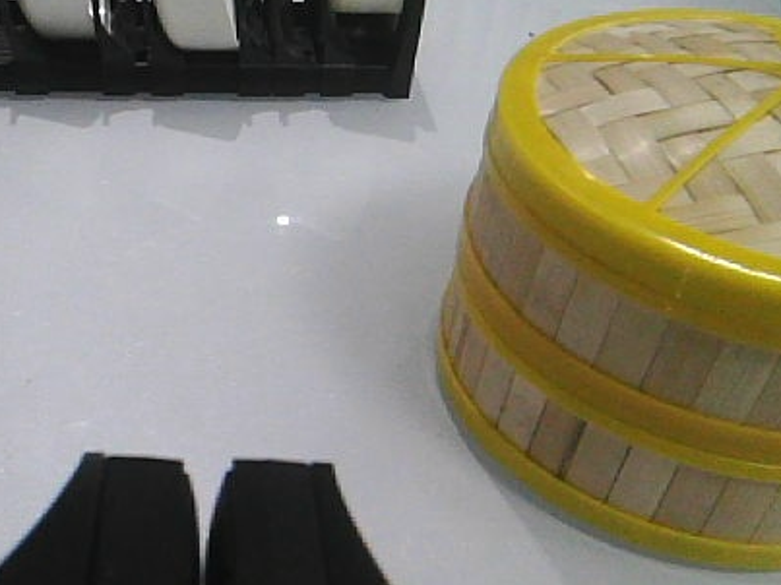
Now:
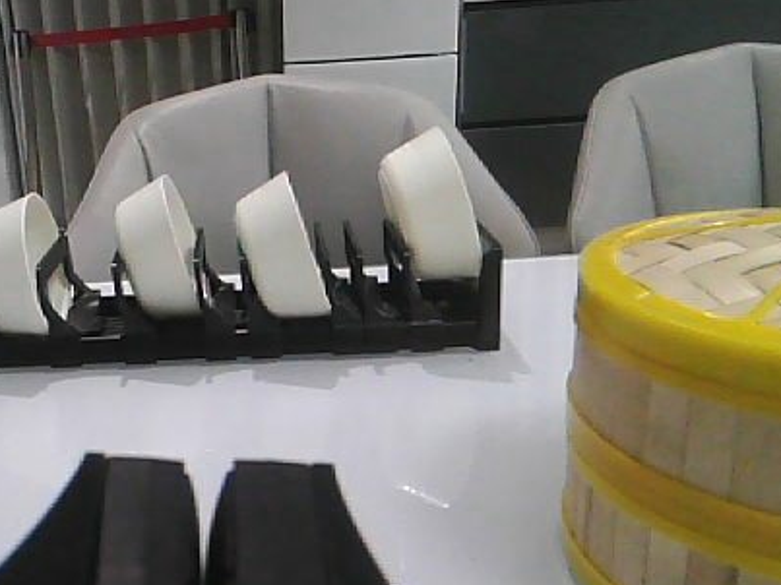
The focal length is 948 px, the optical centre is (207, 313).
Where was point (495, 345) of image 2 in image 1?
[404, 93]
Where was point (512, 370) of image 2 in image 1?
[418, 126]
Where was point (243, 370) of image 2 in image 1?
[142, 110]
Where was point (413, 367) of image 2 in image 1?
[320, 115]
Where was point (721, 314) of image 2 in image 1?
[626, 194]
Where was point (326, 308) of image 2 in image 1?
[234, 43]
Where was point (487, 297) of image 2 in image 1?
[403, 42]
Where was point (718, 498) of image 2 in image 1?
[582, 363]
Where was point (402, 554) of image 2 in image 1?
[285, 350]
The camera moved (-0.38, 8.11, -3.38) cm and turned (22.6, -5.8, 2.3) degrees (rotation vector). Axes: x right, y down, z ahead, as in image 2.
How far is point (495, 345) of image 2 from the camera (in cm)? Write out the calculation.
Match in image 1: (404, 93)
Lens distortion: small
Without the rotation = (404, 93) rotated by (-22.6, 5.8, -2.3) degrees = (503, 462)
Shift in y = 462 − 345 = 117 px
Pixels from centre = 462 − 313 = 149 px
Depth = (focal length × move down − pixels from centre × move ahead) / shift = (948 × 8.11 − 149 × (-3.38)) / 117 = (7688.28 − (-503.62)) / 117 = 8191.9 / 117 = 70.0 cm
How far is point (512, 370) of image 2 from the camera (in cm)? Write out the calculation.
Match in image 1: (418, 126)
Lens distortion: small
Without the rotation = (418, 126) rotated by (-22.6, 5.8, -2.3) degrees = (522, 494)
Shift in y = 494 − 370 = 124 px
Pixels from centre = 494 − 313 = 181 px
Depth = (focal length × move down − pixels from centre × move ahead) / shift = (948 × 8.11 − 181 × (-3.38)) / 124 = (7688.28 − (-611.78)) / 124 = 8300.06 / 124 = 66.9 cm
